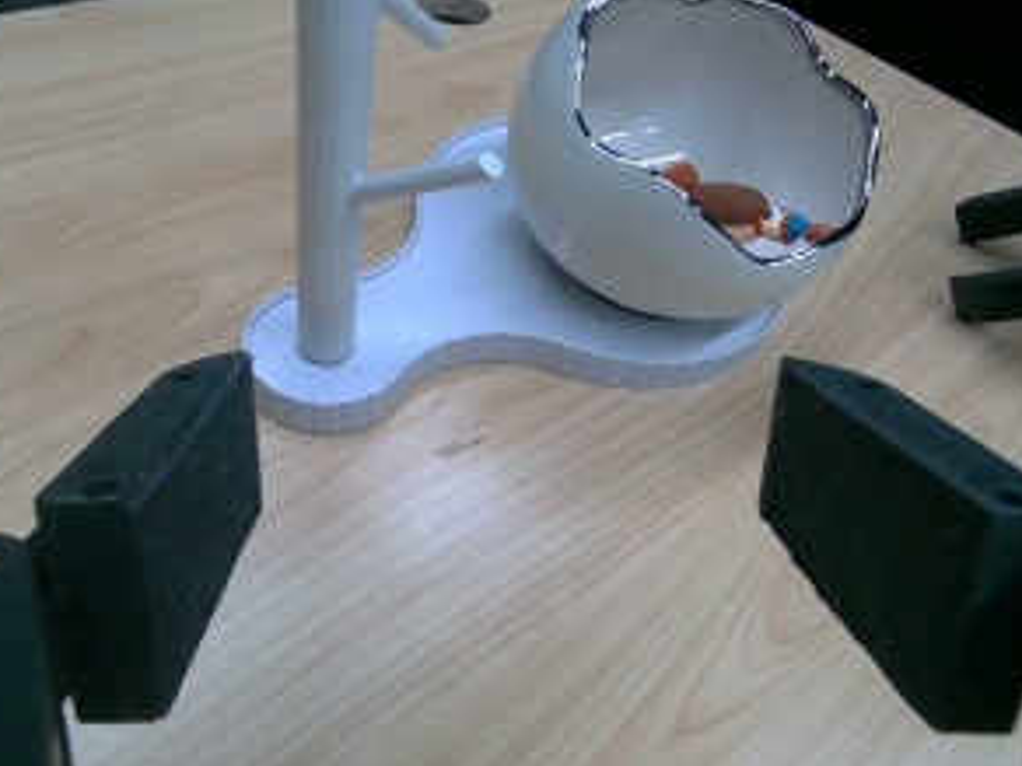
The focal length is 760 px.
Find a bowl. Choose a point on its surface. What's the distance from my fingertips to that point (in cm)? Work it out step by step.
Where the fingertips would meet: pixel (502, 411), depth ~ 11.4 cm
Bowl: pixel (691, 148), depth ~ 33.1 cm
Ahead = object depth - fingertip depth = 33.1 - 11.4 = 21.7 cm
Right of the fingertips ~ 10.1 cm
Down from the fingertips ~ -10.0 cm
Straight-line distance = sqrt(ahead**2 + right**2 + down**2) = sqrt(21.7**2 + 10.1**2 + (-10.0)**2) = 25.9 cm
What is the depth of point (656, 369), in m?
0.288
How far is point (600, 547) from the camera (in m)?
0.248
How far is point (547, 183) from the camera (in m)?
0.258
